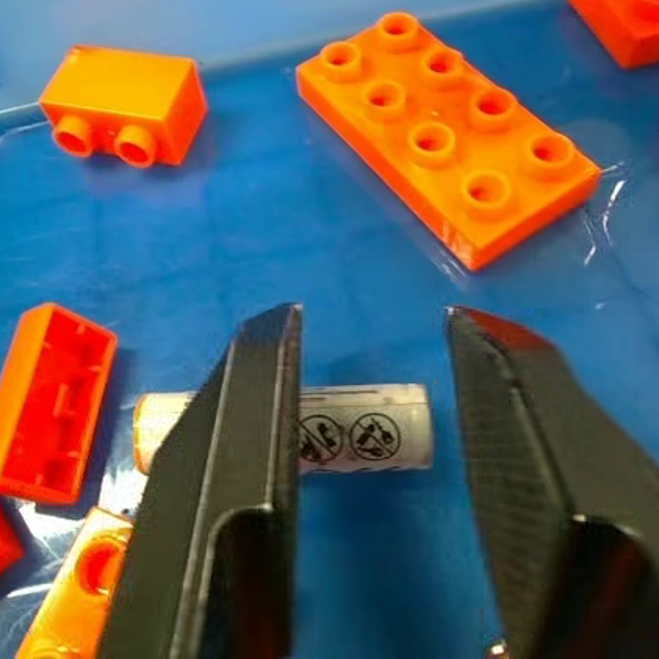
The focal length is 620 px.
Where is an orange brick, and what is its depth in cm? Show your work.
Pixel: (448, 138)
Opposite edges: (388, 186), (493, 83)
Span in pixels = sqrt((493 - 388)^2 + (186 - 83)^2) = 147 px
True span ≈ 3.2 cm
Distance from the camera = focal length * true span / span in pixels = 620 * 3.2 / 147 = 13.5 cm
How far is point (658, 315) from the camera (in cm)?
12.4
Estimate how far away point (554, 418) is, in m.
0.068
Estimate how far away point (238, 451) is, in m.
0.066
